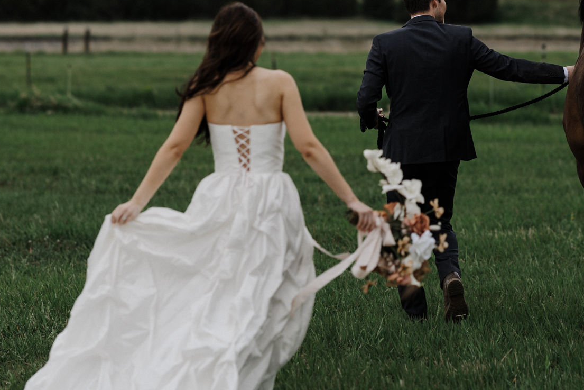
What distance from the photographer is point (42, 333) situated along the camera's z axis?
6.30 meters

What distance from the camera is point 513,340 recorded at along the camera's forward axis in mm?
5753

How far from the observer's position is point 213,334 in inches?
165

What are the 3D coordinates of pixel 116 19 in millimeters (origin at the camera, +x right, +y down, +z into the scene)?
(-11446, -11468, 58261)

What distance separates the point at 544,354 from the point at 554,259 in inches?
103

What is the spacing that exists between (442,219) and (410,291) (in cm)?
68

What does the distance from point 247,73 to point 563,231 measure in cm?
571

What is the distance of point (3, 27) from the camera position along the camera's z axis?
5450cm

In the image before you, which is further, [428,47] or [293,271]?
[428,47]

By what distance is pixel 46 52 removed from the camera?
138ft

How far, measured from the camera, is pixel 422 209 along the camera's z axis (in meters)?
6.70

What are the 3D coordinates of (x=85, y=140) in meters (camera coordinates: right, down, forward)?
(-3.84, -1.02, 16.76)

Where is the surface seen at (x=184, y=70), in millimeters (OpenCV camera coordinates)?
(-3834, -4462, 31752)

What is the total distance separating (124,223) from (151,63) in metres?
31.1

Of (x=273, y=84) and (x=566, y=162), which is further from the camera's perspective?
(x=566, y=162)

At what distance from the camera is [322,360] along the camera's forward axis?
18.4 ft

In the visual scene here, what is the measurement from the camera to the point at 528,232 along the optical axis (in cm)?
906

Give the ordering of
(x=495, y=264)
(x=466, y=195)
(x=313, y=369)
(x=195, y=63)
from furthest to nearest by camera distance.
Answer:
(x=195, y=63), (x=466, y=195), (x=495, y=264), (x=313, y=369)

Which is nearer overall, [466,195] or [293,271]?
[293,271]

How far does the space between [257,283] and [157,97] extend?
19807 millimetres

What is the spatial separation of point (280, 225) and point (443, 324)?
224 cm

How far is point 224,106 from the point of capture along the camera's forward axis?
443cm

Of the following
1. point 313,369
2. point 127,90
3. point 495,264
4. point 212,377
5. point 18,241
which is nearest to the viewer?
point 212,377
